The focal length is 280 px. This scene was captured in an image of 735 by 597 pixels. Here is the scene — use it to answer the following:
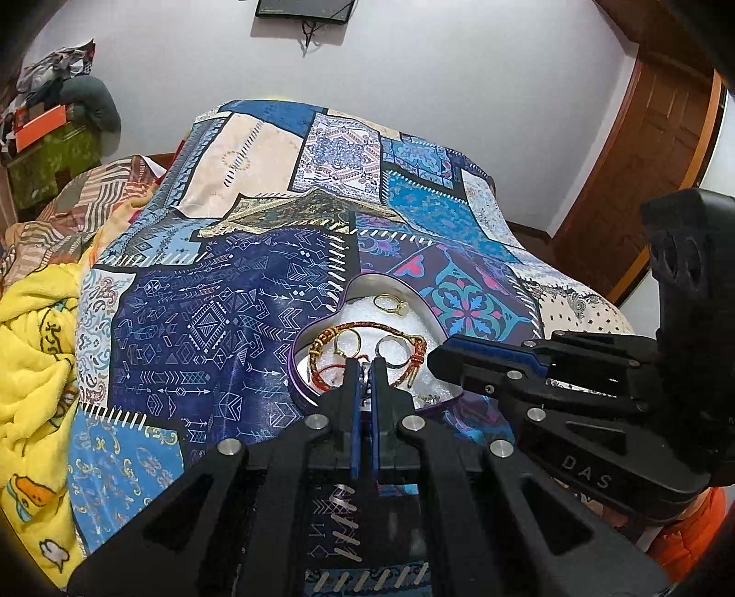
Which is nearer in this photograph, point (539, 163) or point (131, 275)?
point (131, 275)

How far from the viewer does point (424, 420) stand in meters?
0.08

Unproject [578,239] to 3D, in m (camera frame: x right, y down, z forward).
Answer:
(1.548, -0.417, 1.638)

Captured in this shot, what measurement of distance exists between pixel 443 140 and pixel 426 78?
36.8 centimetres

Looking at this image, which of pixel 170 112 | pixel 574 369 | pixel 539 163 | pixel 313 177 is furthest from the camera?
pixel 539 163

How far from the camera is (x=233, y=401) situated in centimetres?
13.7

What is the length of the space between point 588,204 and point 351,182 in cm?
198.0

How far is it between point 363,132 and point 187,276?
55.1 cm

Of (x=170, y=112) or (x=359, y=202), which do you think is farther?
(x=170, y=112)

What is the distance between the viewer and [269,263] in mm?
204

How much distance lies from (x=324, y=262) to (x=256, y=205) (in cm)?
21.1

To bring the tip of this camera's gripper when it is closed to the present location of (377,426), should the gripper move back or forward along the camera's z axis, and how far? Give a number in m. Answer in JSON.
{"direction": "back", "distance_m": 0.053}

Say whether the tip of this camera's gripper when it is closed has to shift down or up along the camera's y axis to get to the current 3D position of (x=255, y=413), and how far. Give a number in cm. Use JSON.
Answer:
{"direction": "down", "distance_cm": 3.0}

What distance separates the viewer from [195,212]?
1.044 feet

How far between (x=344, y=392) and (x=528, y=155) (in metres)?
1.94

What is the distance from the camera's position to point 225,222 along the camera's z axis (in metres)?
0.29

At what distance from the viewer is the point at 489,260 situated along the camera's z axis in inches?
12.36

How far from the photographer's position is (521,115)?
1.22 metres

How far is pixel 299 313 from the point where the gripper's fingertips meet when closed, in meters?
0.08

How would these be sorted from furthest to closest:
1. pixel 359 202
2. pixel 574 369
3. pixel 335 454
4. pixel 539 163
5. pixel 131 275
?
pixel 539 163, pixel 359 202, pixel 131 275, pixel 574 369, pixel 335 454

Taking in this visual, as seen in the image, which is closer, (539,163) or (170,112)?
(170,112)

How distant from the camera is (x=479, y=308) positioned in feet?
0.78

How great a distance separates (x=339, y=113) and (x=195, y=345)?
0.67 m

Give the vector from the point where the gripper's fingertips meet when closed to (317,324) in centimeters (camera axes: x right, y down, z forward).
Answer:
(-2.9, -1.9, 2.7)

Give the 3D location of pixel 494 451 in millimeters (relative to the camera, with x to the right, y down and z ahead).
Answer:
(34, 42, 63)

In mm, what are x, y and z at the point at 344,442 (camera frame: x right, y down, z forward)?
(-7, 42, 73)

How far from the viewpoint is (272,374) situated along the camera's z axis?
15.6 centimetres
